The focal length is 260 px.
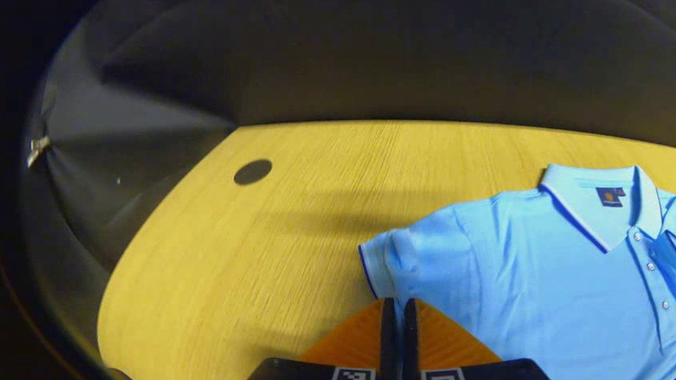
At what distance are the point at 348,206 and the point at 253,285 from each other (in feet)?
0.373

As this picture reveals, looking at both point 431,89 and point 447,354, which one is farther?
point 431,89

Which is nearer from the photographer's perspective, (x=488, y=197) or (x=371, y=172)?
(x=488, y=197)

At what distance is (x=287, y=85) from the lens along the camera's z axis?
30.7 centimetres

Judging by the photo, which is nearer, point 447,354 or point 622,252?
point 447,354

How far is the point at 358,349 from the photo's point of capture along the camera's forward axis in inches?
3.41

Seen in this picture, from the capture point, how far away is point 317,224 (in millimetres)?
222

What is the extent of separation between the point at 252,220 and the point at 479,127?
289 mm

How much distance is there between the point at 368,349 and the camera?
0.280ft

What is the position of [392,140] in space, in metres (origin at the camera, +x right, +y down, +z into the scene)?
(0.061, -0.064, 0.288)

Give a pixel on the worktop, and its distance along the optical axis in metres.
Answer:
[251, 254], 0.212 metres

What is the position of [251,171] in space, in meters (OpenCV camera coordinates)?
(-0.106, -0.024, 0.300)

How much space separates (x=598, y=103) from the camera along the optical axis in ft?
0.595

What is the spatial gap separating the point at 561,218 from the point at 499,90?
0.179m

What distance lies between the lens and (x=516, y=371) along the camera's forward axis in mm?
47

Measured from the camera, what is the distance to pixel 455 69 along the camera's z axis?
23.1 centimetres

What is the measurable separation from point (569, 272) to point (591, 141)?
237 millimetres

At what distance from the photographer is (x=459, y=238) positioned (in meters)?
0.179
